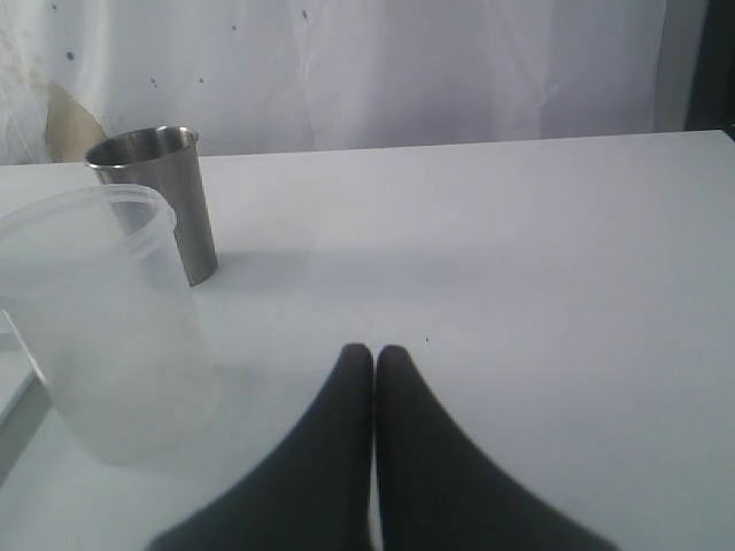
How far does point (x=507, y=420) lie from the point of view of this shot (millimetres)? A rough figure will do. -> About 315 mm from the camera.
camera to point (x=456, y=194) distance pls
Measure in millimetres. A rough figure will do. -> About 588 mm.
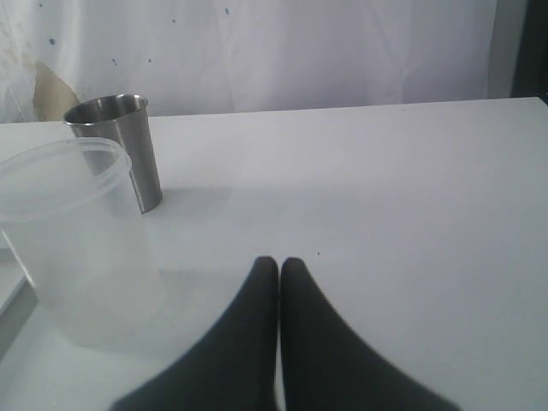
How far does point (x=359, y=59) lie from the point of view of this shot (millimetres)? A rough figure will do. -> About 703 mm from the camera.
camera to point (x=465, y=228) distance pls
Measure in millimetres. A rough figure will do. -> About 394 mm.
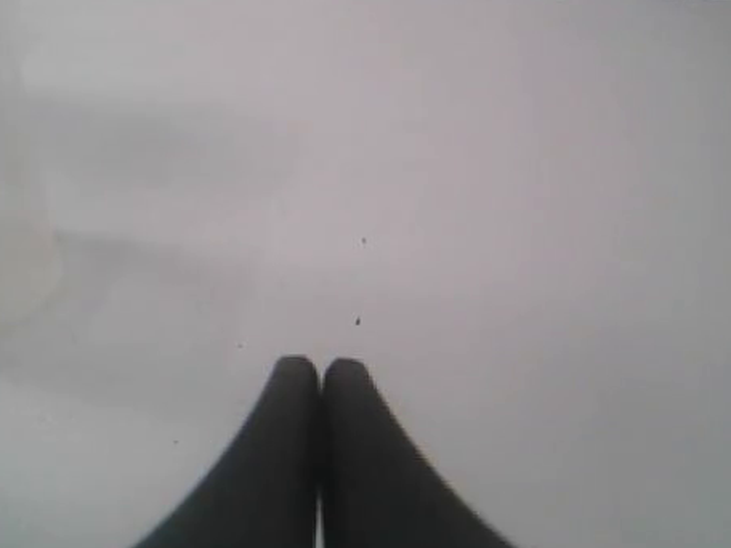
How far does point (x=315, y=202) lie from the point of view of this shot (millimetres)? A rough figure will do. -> About 417 mm from the camera.
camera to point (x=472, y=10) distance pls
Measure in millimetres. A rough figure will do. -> About 642 mm.
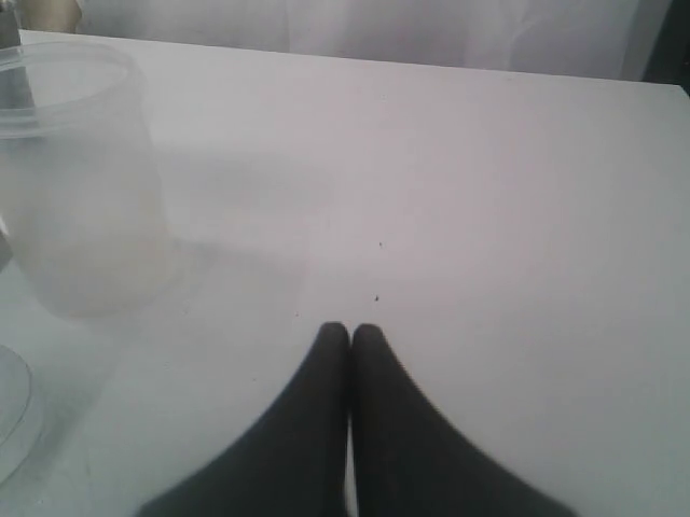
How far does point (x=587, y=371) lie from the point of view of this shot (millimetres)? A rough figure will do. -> About 303 mm from the camera.
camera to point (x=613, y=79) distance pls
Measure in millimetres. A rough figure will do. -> About 716 mm.
